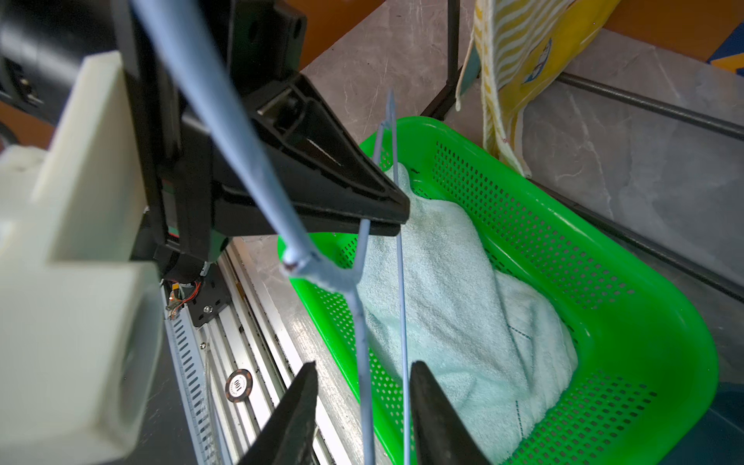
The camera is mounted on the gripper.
1. What lateral and vertical jog brings the TCP onto the line toward the green basket at (636, 398) (m)?
right 0.22; down 0.12
2. Would the gripper still be short of the plain pale blue-green terry towel at (489, 336) after advancing 0.35 m in the direction it points?
nope
3. how far ahead of the gripper tips is the green basket at (636, 398) along its axis
I need it in m.
0.07
4. Whether the plain pale blue-green terry towel at (489, 336) is to the gripper's right.
yep
